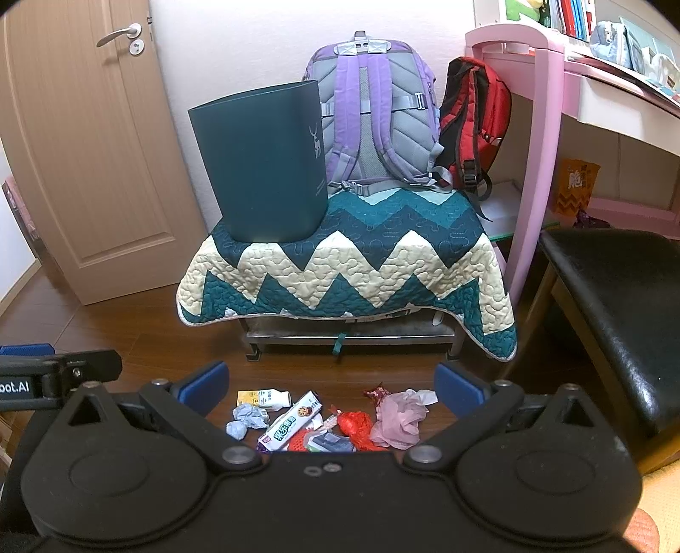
Seen from the camera, the surface at (511, 124) lies at a depth of 79.8 centimeters.
Checking the small white bottle @ (274, 399) against the red backpack @ (474, 123), the farther from the camera turns out to be the small white bottle.
The vector from the pink plastic bag @ (400, 419) to the surface at (217, 198) has a length of 57.4 centimeters.
The depth of the pink plastic bag @ (400, 419) is 60.1 centimeters.
From the camera's viewpoint, the closer of the quilt-covered stool @ (340, 268) and the dark green bin @ (262, 166) is the dark green bin.
In this image, the depth of the surface at (315, 78) is roughly 69.4 centimeters.
